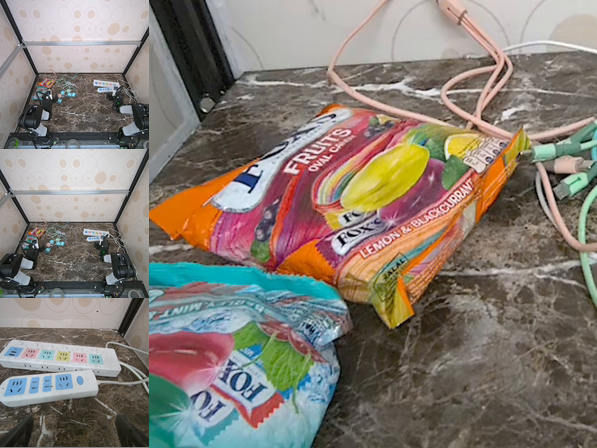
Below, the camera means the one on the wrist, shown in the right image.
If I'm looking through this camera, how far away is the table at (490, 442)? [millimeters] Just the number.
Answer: 223
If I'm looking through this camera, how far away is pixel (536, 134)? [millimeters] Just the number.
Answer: 357
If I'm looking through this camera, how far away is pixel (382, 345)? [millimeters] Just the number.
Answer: 269
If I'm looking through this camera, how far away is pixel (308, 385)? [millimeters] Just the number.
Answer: 239
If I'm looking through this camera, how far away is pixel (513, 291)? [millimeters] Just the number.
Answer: 270
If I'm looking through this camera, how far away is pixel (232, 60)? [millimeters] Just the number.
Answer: 553
